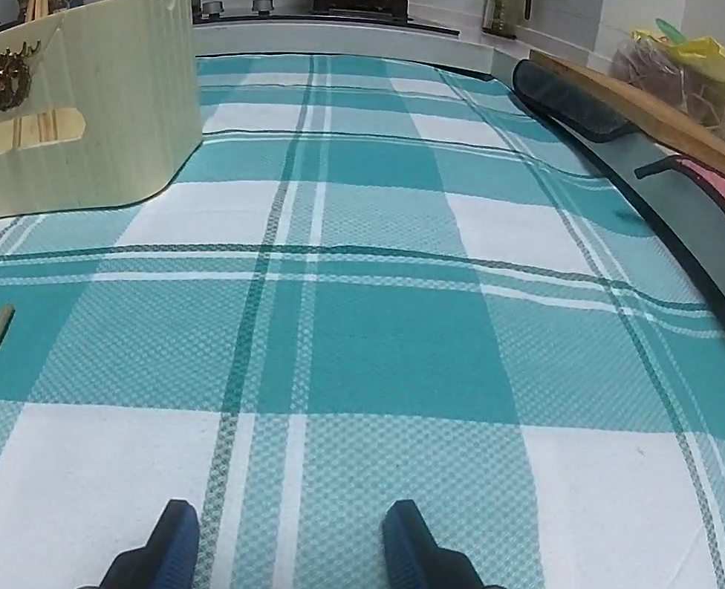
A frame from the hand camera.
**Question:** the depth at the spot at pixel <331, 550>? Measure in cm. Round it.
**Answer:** ~11cm

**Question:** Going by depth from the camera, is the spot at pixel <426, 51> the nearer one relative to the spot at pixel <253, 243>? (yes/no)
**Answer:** no

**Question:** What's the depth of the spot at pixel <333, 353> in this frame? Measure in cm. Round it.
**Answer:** ~16cm

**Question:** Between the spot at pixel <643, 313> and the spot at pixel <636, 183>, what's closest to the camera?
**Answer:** the spot at pixel <643, 313>

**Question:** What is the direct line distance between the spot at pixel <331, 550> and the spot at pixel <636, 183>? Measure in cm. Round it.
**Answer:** ~36cm

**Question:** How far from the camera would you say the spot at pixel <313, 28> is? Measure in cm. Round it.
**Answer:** ~60cm

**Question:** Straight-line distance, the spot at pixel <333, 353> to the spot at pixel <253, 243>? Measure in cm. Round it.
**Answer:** ~8cm

